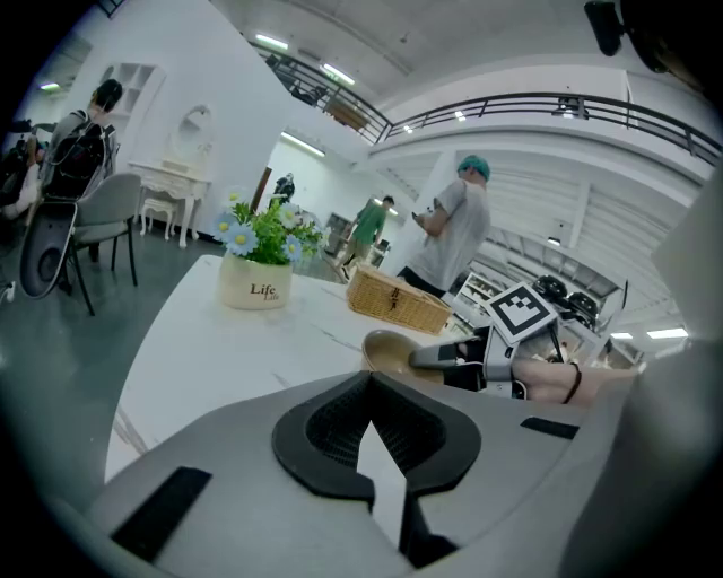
**Find the distance between point x=259, y=329 and the camera. I need it in metres. Tell me briefly.**
The distance between the lens and point x=259, y=329 is 0.21 meters.

**Find the distance between point x=376, y=192 and the camera. I need it in metres. Tell me briefly.**
The distance between the lens and point x=376, y=192 is 4.85 meters.

**Find the distance between point x=357, y=206 and the camera. I need it in metres. Tell me briefly.**
The distance between the lens and point x=357, y=206 is 4.82 meters.

**Find the distance between point x=484, y=351 and the camera. I need it in metres. Tell me briefly.**
The distance between the lens and point x=484, y=351 is 0.17 meters.

**Find the distance between point x=311, y=137 and the camera. I need it in metres. Tell me briefly.**
The distance between the lens and point x=311, y=137 is 3.14 meters.

**Find the distance between point x=404, y=253 and the camera. I need it in metres. Tell me briefly.**
The distance between the lens and point x=404, y=253 is 2.01 meters.

